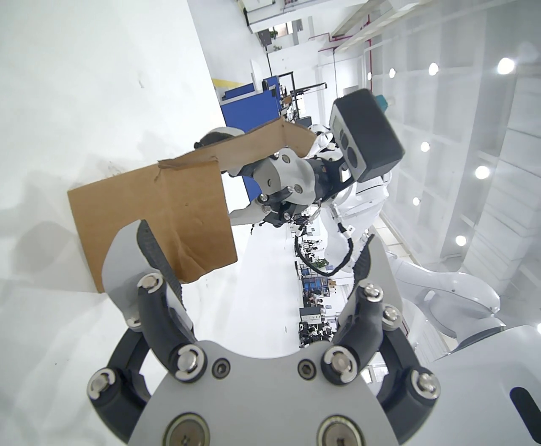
farther object (the surface at 130,210 | the surface at 441,118) = surface at 441,118
more distant of the surface at 412,231 / the surface at 362,161 = surface at 412,231
the surface at 416,163/the surface at 147,62 closer to camera = surface at 147,62
the surface at 395,316 depth from viewpoint (centimetres) = 8
distance from the surface at 130,210 to the surface at 441,118 (centimetres) = 814
